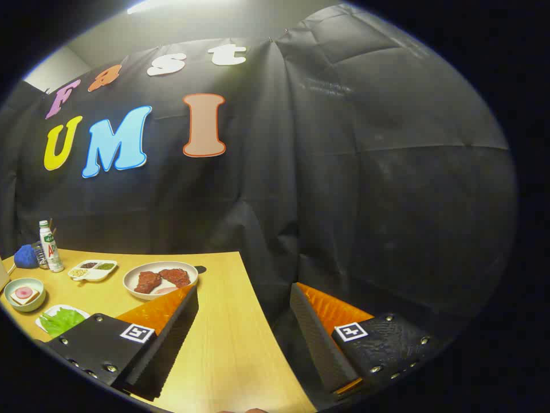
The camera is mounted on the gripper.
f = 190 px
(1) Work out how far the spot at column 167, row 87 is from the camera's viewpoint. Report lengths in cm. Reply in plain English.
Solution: Approximately 53.3 centimetres.
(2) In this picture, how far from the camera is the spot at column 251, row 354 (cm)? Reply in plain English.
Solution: The camera is 18.8 centimetres from the spot at column 251, row 354.
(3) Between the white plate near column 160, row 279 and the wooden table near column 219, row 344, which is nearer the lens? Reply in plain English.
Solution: The wooden table.
